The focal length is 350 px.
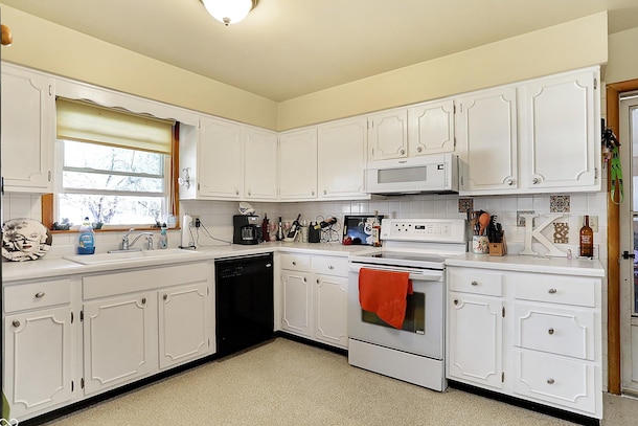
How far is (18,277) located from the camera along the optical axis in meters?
1.88

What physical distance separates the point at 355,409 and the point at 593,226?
2060mm

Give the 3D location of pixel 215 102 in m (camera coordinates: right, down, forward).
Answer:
(-0.95, -1.03, 3.28)

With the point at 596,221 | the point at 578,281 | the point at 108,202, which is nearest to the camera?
the point at 578,281

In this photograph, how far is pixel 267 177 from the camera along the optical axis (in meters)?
3.78

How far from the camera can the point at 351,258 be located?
2844mm

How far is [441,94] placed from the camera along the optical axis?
2.78 m

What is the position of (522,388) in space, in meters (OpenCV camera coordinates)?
(1.27, 1.09, 2.17)

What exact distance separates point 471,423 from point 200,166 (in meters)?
2.79

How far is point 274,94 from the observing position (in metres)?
3.68

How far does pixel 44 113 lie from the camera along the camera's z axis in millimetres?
2289

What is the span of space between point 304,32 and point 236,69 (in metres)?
0.87

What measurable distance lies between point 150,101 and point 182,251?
1.24m

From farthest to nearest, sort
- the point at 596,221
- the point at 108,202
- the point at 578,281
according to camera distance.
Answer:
the point at 108,202
the point at 596,221
the point at 578,281

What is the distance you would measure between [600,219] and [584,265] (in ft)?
1.76

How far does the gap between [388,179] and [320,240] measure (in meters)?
1.20

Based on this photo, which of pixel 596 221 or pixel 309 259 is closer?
pixel 596 221

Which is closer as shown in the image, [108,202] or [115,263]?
[115,263]

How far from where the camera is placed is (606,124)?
2.45m

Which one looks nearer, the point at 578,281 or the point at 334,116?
the point at 578,281

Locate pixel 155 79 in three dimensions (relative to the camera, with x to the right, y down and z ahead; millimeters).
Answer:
(-1308, -1071, 2839)

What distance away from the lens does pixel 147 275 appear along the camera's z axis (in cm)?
247

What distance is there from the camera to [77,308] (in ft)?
7.00
